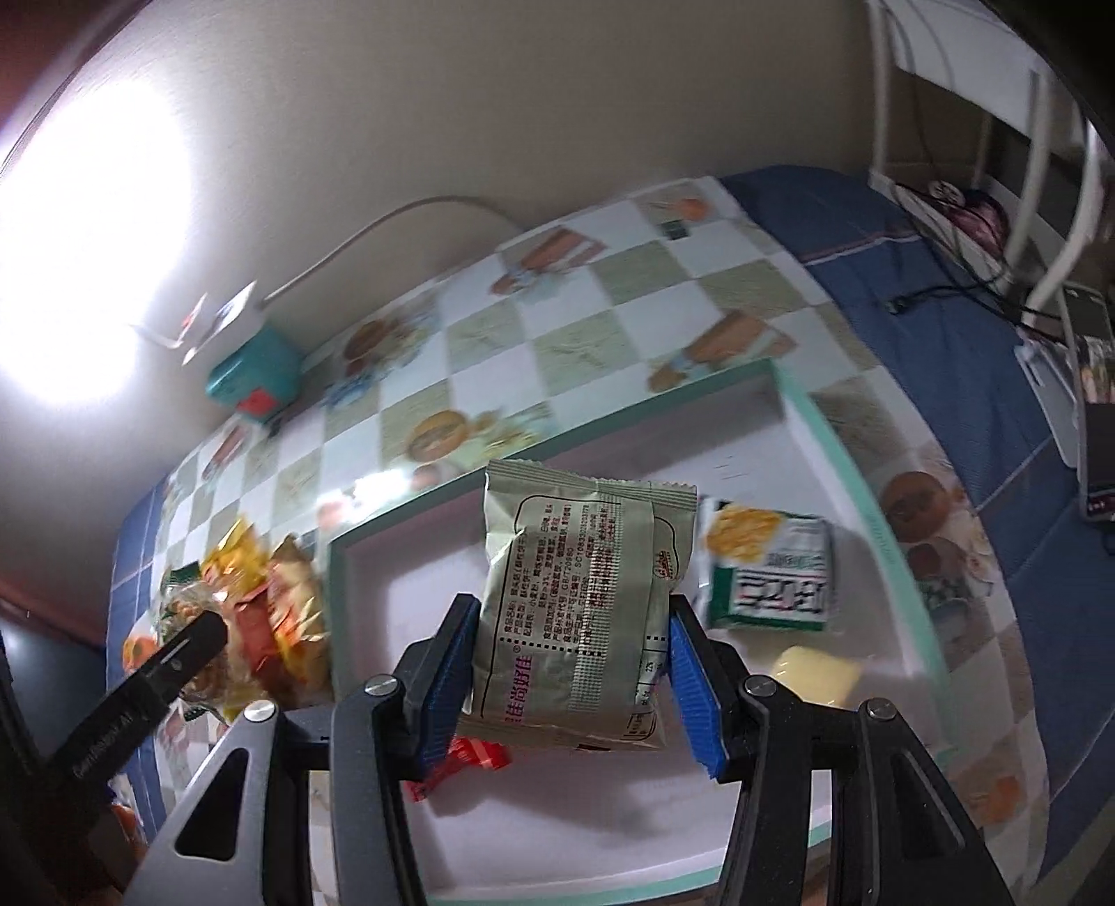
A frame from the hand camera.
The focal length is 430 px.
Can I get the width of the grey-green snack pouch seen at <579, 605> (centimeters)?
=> 4.9cm.
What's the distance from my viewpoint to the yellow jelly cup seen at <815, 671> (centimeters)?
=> 14.4cm.
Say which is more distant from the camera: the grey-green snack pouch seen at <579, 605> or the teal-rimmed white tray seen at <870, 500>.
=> The teal-rimmed white tray.
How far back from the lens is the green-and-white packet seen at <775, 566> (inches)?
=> 6.7in.
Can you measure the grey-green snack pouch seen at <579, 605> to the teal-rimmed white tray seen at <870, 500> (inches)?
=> 6.0in.
